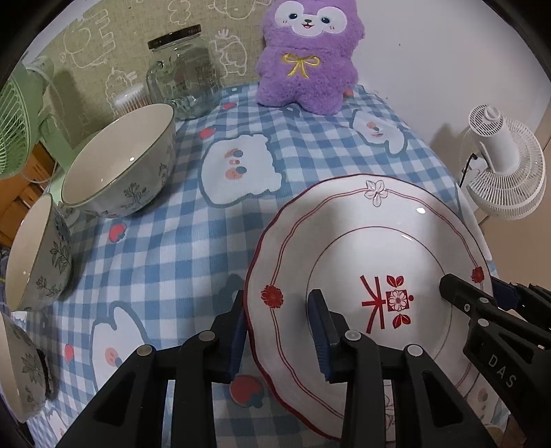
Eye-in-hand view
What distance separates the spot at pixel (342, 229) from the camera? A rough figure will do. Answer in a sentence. It's roughly 14 centimeters from the lens.
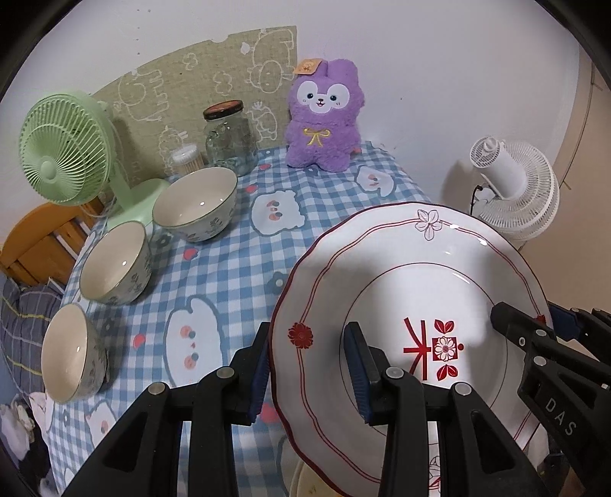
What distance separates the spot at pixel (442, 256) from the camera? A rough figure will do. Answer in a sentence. It's roughly 14 centimeters from the lens.
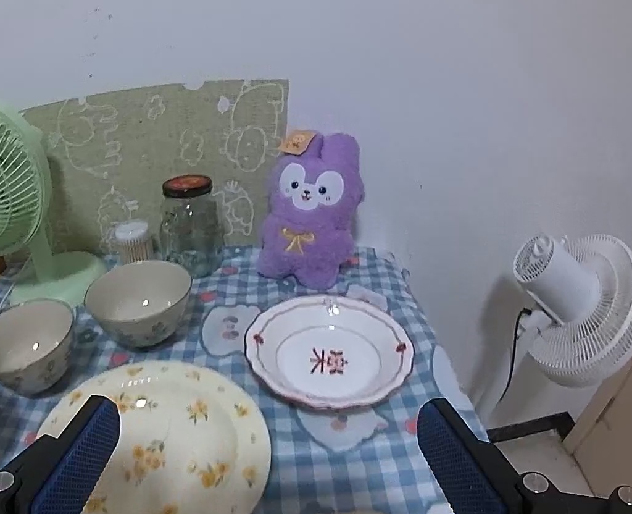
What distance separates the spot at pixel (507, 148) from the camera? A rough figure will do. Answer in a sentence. It's roughly 61 centimeters from the lens.
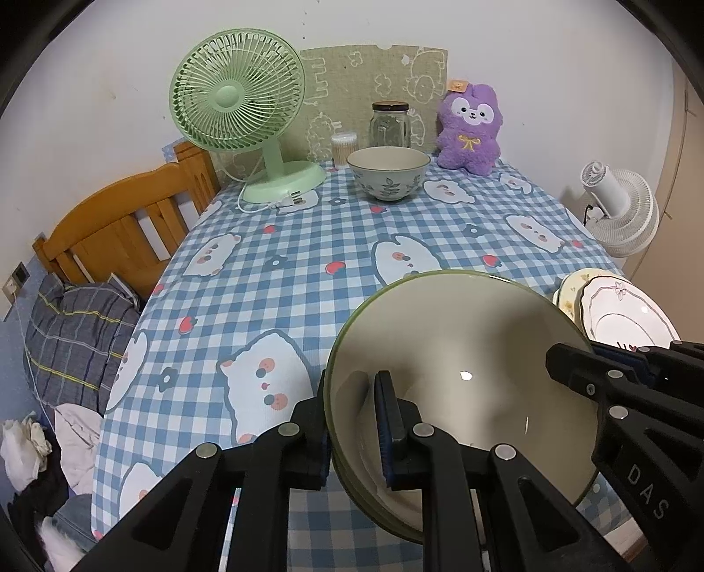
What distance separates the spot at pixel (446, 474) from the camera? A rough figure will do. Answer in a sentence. It's roughly 6 centimeters from the lens.
